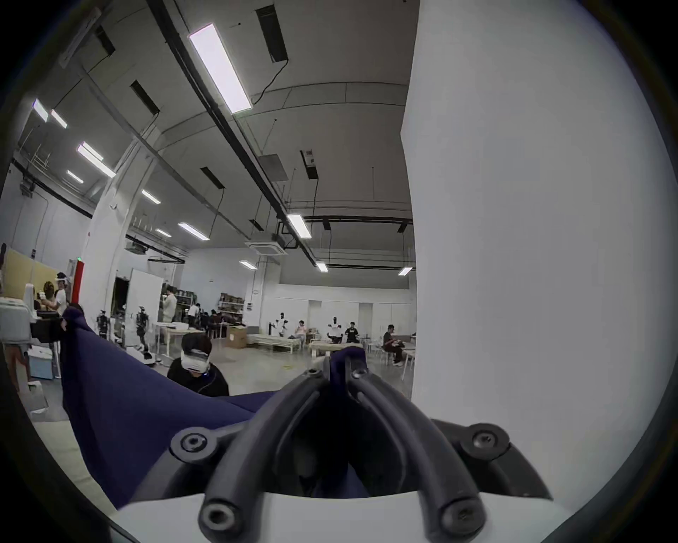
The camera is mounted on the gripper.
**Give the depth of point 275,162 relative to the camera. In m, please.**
Point 275,162 is at a depth of 4.80 meters.

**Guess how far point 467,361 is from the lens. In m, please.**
In camera coordinates, point 467,361 has a depth of 0.55 meters.

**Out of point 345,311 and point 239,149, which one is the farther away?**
For point 345,311 versus point 239,149, the deeper object is point 345,311.

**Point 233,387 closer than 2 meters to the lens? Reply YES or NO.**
NO

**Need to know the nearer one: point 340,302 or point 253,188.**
In the comparison between point 340,302 and point 253,188, the closer to the camera is point 253,188.

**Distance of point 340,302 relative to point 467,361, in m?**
The segment joining point 467,361 and point 340,302 has a length of 8.31 meters.

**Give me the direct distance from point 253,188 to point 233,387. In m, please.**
The estimated distance from point 233,387 to point 253,188 is 5.76 meters.

